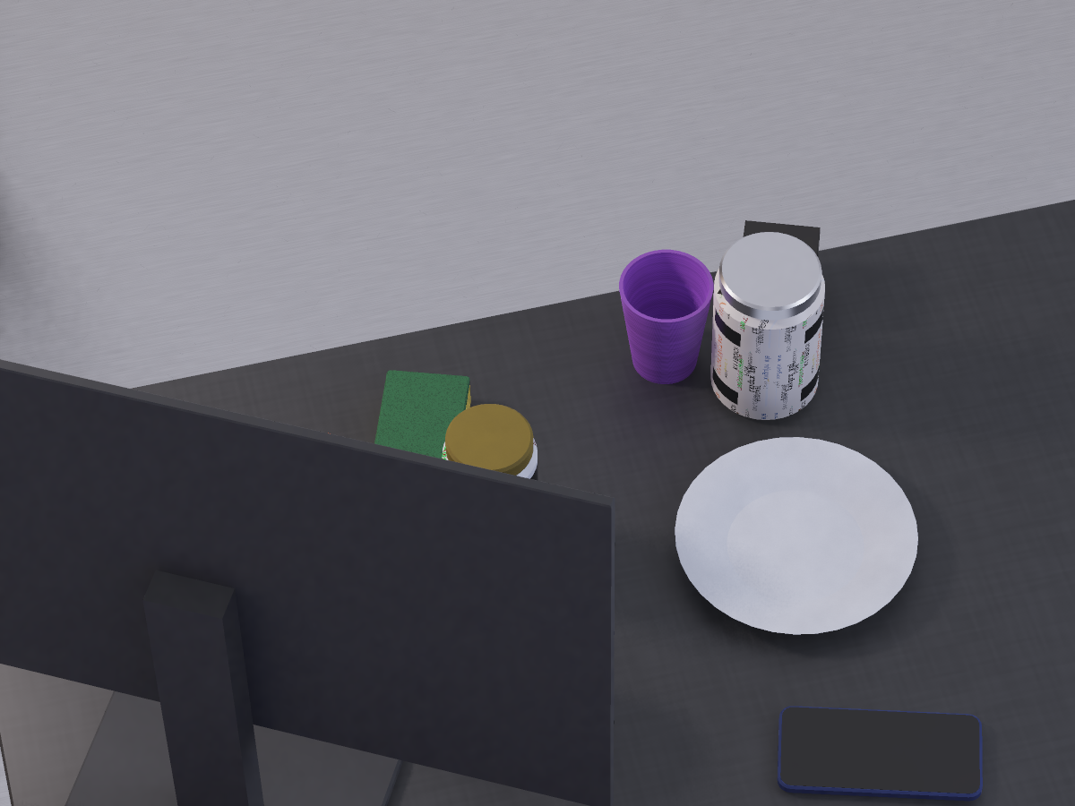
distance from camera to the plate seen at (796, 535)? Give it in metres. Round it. 2.8 metres
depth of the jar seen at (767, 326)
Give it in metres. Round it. 2.8 metres
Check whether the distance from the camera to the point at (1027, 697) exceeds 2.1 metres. Yes
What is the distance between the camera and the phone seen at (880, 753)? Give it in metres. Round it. 2.7 metres
